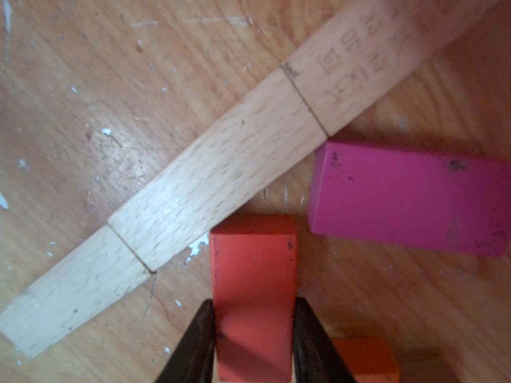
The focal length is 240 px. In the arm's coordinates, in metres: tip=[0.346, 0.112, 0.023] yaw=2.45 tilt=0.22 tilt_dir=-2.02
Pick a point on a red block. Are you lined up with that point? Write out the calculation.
Red block: pixel (253, 256)
Spot straight below the gripper: (256, 313)
Error right in the picture ≈ -0.001 m
Error up in the picture ≈ 0.028 m
Picture right, in the arm's axes = (cos(yaw), sin(yaw)) = (cos(2.45), sin(2.45)) = (-0.770, 0.638)
Picture up, in the arm's axes = (-sin(yaw), cos(yaw)) = (-0.638, -0.770)
Move = error right · picture right + error up · picture up = -0.001 · (-0.770, 0.638) + 0.028 · (-0.638, -0.770) = (-0.017, -0.022) m
Goal = tip + move = (0.346, 0.112) + (-0.017, -0.022) = (0.329, 0.090) m
Length of the move = √((-0.017)² + (-0.022)²) = 0.028 m
Lined up (within 0.02 m)? 0.028 ≥ 0.02, so no
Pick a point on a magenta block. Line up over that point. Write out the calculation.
Magenta block: pixel (420, 196)
Spot straight below the gripper: (256, 313)
Error right in the picture ≈ 0.050 m
Error up in the picture ≈ 0.049 m
Picture right, in the arm's axes = (cos(yaw), sin(yaw)) = (cos(2.45), sin(2.45)) = (-0.770, 0.638)
Picture up, in the arm's axes = (-sin(yaw), cos(yaw)) = (-0.638, -0.770)
Move = error right · picture right + error up · picture up = 0.050 · (-0.770, 0.638) + 0.049 · (-0.638, -0.770) = (-0.070, -0.006) m
Goal = tip + move = (0.346, 0.112) + (-0.070, -0.006) = (0.276, 0.106) m
Length of the move = √((-0.070)² + (-0.006)²) = 0.070 m
Already lined up (within 0.02 m)? 0.070 ≥ 0.02, so no
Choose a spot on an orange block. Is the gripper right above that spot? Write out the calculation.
Orange block: pixel (364, 360)
Spot straight below the gripper: (256, 313)
Error right in the picture ≈ 0.043 m
Error up in the picture ≈ -0.018 m
Picture right, in the arm's axes = (cos(yaw), sin(yaw)) = (cos(2.45), sin(2.45)) = (-0.770, 0.638)
Picture up, in the arm's axes = (-sin(yaw), cos(yaw)) = (-0.638, -0.770)
Move = error right · picture right + error up · picture up = 0.043 · (-0.770, 0.638) + (-0.018) · (-0.638, -0.770) = (-0.022, 0.041) m
Goal = tip + move = (0.346, 0.112) + (-0.022, 0.041) = (0.324, 0.153) m
Length of the move = √((-0.022)² + 0.041²) = 0.047 m
Lined up (within 0.02 m)? 0.047 ≥ 0.02, so no
